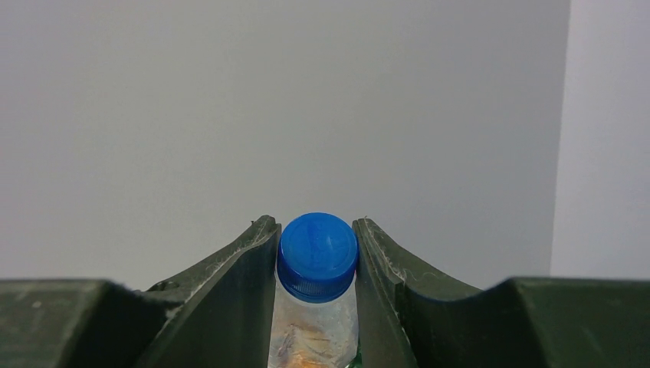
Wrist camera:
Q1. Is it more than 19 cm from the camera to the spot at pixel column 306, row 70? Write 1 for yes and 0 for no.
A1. 1

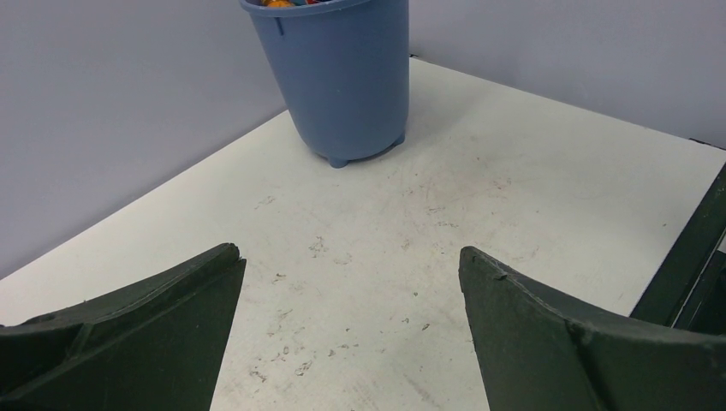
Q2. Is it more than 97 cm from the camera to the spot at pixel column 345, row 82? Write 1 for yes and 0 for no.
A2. 0

